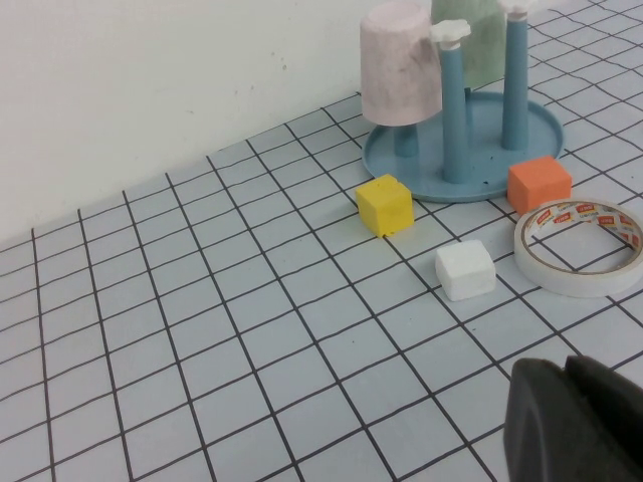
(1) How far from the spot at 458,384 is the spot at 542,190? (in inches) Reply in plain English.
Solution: Estimated: 7.0 inches.
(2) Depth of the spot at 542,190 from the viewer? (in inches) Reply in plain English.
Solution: About 18.8 inches from the camera.
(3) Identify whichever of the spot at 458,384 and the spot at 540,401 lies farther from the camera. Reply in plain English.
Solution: My answer is the spot at 458,384.
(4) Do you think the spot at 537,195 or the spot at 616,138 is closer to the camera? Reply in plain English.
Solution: The spot at 537,195 is closest.
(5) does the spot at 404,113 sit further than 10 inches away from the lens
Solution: yes
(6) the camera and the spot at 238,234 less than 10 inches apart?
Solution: no
